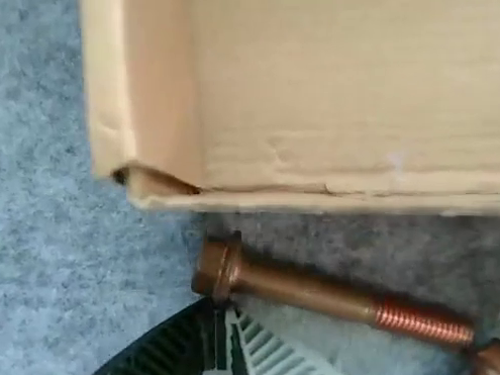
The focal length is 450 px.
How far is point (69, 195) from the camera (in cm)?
12.2
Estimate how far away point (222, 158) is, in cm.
11.9
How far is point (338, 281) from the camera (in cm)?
12.1
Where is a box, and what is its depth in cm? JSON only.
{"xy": [303, 105], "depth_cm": 11.8}
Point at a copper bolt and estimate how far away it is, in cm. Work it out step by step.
Location: (226, 270)
Edge pixels: (200, 257), (466, 346)
Size in pixels = √((466 − 200)² + (346 − 257)²) = 280 px
Actual size ≈ 7.3 cm
Distance from the camera = focal length × actual size / size in pixels = 450 × 7.3 / 280 = 11.7 cm
